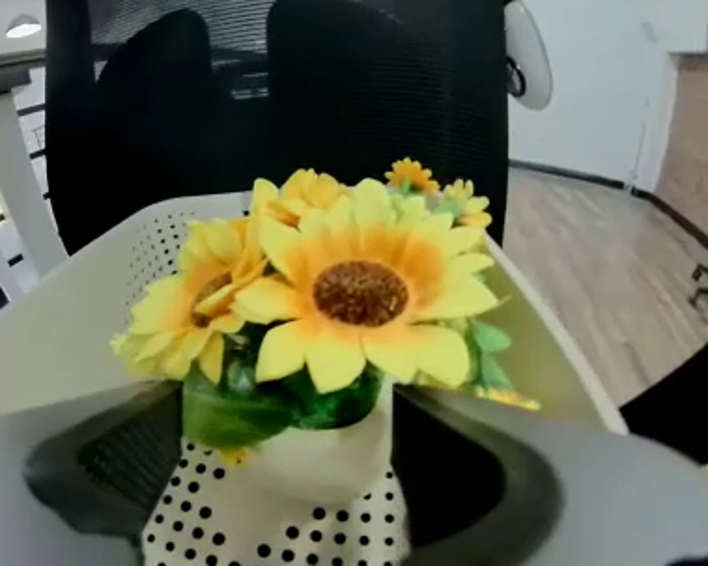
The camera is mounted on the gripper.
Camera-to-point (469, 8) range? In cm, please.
16.2 cm
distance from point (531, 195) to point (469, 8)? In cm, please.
224.3 cm
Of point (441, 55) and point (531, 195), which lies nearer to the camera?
point (441, 55)
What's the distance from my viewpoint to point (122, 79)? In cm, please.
16.0 cm
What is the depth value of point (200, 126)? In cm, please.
18.9 cm
